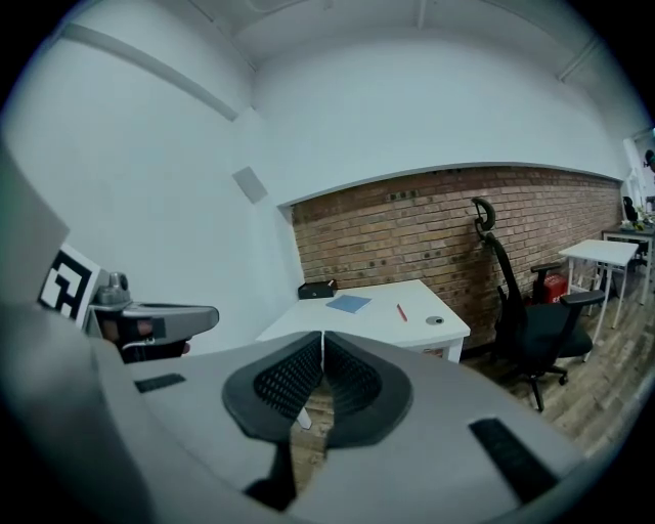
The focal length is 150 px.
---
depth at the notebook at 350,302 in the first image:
82 centimeters
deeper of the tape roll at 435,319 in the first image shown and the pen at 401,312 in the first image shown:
The pen
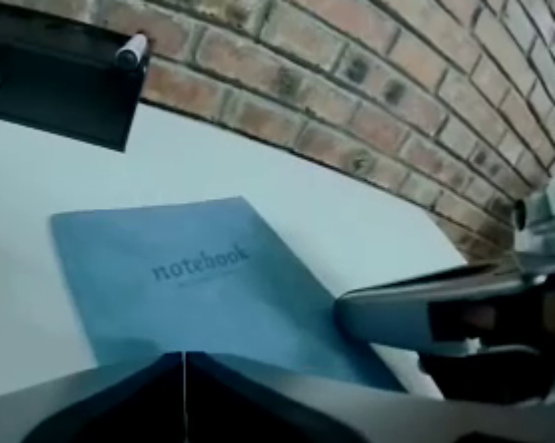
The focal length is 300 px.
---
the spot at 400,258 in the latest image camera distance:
36 centimeters
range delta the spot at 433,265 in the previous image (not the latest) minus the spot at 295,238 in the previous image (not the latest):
-26 centimeters
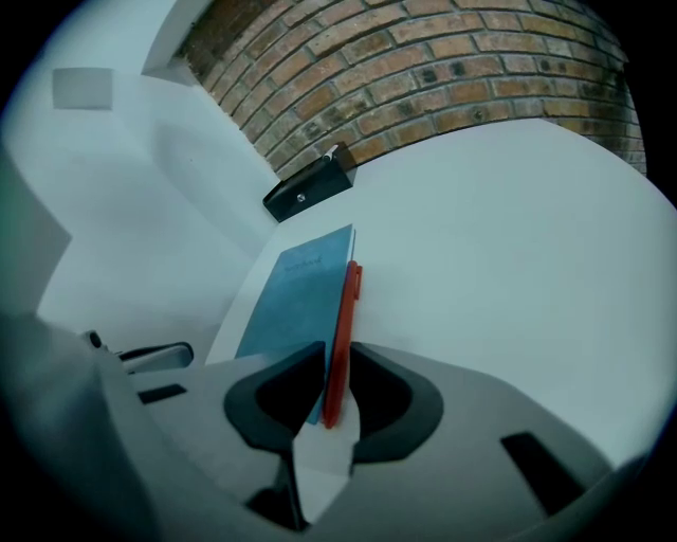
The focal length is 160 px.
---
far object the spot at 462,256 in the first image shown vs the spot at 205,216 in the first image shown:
The spot at 462,256 in the first image shown
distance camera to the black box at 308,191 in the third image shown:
35 centimeters
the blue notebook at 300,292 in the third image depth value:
18 centimeters
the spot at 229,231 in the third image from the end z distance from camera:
79 centimeters
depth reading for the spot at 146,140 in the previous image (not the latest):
26 centimeters
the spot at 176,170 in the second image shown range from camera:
25 centimeters
